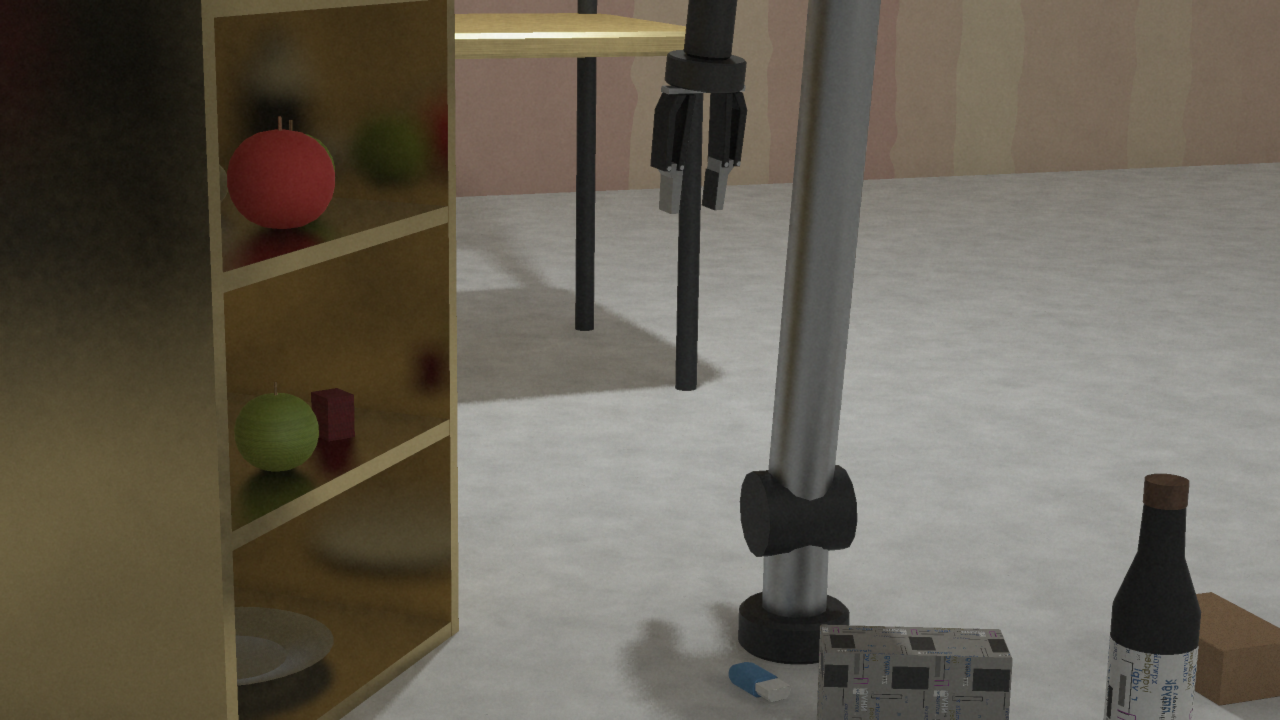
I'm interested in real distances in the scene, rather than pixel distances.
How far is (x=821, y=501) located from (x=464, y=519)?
1.647 ft

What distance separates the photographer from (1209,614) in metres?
1.58

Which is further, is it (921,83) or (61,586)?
(921,83)

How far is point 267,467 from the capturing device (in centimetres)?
142.3

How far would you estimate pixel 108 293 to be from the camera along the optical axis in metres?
1.28

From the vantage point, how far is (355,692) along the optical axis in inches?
58.49

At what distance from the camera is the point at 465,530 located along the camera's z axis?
1915mm

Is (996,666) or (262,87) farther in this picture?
(262,87)

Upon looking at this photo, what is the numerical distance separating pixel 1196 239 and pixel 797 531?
2.38 metres

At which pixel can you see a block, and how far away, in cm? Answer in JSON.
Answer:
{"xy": [334, 413], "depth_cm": 151.9}

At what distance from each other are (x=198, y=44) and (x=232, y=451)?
1.276 ft

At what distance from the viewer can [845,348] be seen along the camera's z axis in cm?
153.8

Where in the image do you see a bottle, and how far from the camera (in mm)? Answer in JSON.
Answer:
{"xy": [1155, 615], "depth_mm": 1310}

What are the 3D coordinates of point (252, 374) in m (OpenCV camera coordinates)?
(-0.334, 0.013, 1.655)

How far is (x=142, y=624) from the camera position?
132.5 cm

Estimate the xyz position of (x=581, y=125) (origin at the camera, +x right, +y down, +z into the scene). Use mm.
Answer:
(-84, -337, 2758)

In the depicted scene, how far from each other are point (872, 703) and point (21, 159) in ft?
2.33

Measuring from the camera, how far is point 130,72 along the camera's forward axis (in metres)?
1.24
